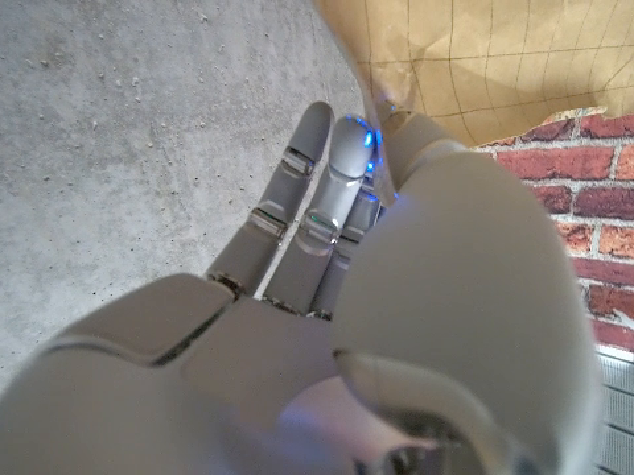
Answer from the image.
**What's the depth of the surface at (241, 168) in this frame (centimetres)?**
54.0 centimetres

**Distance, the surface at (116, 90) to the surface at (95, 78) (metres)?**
0.021 metres

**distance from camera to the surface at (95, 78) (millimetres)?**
402 millimetres

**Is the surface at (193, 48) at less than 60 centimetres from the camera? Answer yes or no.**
yes

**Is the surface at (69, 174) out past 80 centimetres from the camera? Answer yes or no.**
no

